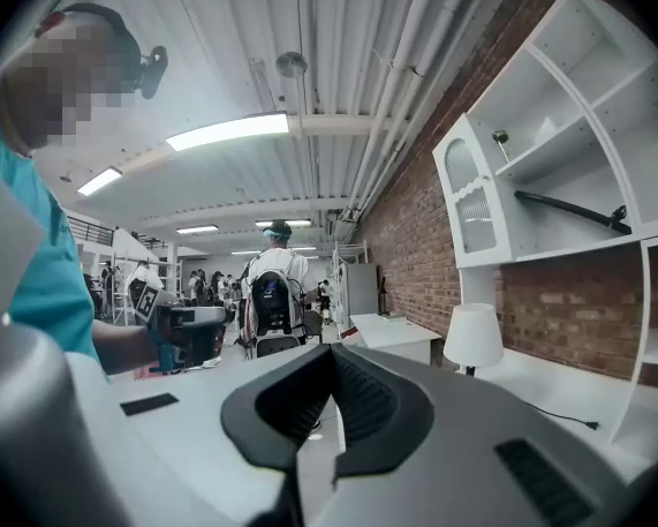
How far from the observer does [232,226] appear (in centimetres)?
373.0

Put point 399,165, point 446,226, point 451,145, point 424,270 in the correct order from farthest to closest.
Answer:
point 399,165 → point 424,270 → point 446,226 → point 451,145

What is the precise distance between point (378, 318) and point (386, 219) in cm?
132.6

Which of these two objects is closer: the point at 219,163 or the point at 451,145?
the point at 451,145

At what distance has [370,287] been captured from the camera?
268.1 centimetres

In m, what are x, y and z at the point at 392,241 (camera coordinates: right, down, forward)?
(0.826, -0.286, 2.179)

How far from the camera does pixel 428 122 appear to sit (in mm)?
1103

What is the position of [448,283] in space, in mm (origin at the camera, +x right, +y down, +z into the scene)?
(893, 147, 1144)

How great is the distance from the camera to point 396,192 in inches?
74.97

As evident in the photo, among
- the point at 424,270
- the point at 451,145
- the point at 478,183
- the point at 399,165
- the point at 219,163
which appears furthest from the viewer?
the point at 219,163

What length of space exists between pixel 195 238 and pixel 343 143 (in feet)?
13.731

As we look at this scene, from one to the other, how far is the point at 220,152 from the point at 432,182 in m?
2.408

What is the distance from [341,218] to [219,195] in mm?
2400

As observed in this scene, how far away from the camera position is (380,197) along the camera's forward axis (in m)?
2.443

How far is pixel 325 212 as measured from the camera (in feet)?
12.407

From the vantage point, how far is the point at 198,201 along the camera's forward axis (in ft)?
9.363

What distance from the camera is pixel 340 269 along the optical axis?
298.2cm

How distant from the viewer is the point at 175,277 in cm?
406.2

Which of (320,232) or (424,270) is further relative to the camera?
(320,232)

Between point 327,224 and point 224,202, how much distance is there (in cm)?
227.8

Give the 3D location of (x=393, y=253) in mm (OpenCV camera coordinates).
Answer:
(830, -133, 2155)

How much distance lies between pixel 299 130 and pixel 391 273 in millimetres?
2000

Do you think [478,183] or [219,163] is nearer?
[478,183]
